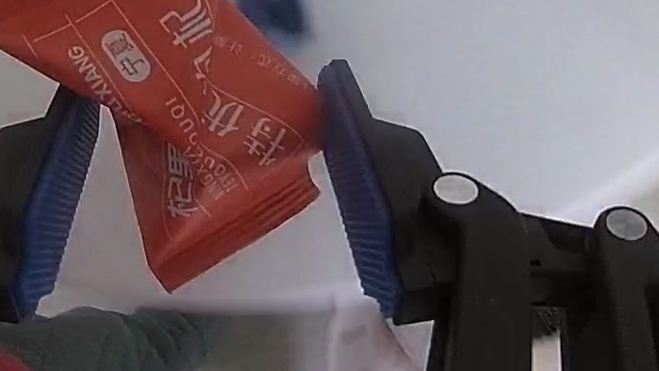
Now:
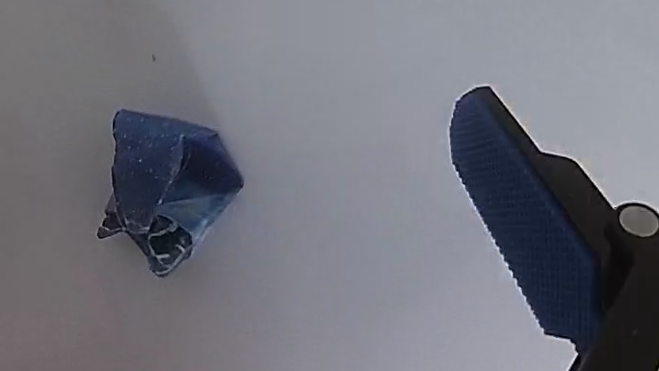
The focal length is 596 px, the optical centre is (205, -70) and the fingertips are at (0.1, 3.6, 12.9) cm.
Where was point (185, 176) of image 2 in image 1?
[270, 18]
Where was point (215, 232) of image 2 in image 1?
[285, 54]
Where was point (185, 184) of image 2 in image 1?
[269, 22]
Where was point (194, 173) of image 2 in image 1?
[276, 18]
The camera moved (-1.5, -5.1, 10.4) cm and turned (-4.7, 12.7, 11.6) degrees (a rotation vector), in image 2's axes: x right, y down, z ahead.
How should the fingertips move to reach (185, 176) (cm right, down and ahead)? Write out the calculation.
Same point in image 1: (270, 18)
Lens distortion: large, but it has little effect on this depth
Without the rotation = (270, 18) rotated by (4.7, -12.7, -11.6) degrees = (150, -33)
Parallax in y = -33 - 176 = -209 px
Pixels from centre = -33 - (-70) = 37 px
Depth = (focal length * move down - pixels from centre * move ahead) / parallax = (596 * (-5.1) - 37 * 10.4) / (-209) = (-3039.6 - 384.8) / (-209) = -3424.4 / (-209) = 16.4 cm
Right of the camera ≈ -0.6 cm
Down from the camera ≈ 7.2 cm
From the fingertips = (right, down, depth) - fingertips = (-0.6, 7.2, 16.4) - (0.1, 3.6, 12.9) = (-0.7, 3.6, 3.5) cm
Between the fingers? no
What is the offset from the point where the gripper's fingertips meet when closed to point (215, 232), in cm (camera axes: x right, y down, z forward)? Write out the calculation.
Same point in image 1: (285, 54)
Lens distortion: too large to triangulate
Estimated depth ≈ 16.3 cm
Right of the camera ≈ 0.3 cm
Down from the camera ≈ 9.1 cm
From the fingertips = (right, down, depth) - fingertips = (0.3, 9.1, 16.3) - (0.1, 3.6, 12.9) = (0.2, 5.5, 3.4) cm
Between the fingers? no
